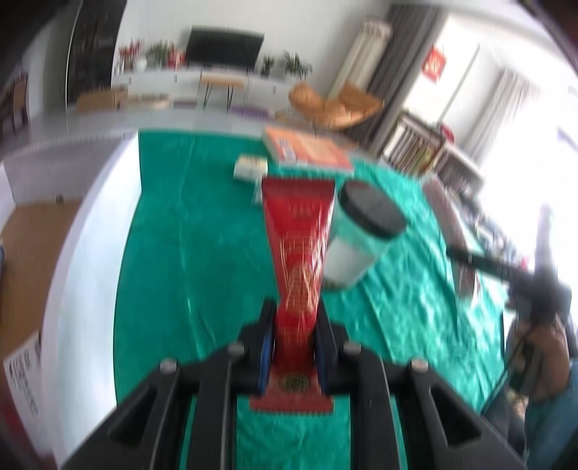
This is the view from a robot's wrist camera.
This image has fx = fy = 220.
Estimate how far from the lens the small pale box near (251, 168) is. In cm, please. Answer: 31.2
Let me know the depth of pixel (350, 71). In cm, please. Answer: 195.6
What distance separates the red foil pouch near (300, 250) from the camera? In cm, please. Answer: 10.4
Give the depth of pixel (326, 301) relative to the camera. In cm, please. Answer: 23.9
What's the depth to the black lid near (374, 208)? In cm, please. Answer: 19.1
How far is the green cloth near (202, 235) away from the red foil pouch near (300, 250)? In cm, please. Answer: 17.1
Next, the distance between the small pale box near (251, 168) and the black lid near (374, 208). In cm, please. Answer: 19.9
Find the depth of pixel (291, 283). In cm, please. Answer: 10.0
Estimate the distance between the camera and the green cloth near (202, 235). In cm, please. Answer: 23.9
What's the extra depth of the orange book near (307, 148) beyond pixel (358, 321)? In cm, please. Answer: 21.9
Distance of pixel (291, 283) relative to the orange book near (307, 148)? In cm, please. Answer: 42.6
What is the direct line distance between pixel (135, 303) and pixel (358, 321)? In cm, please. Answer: 23.1
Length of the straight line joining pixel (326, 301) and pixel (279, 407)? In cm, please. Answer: 16.4
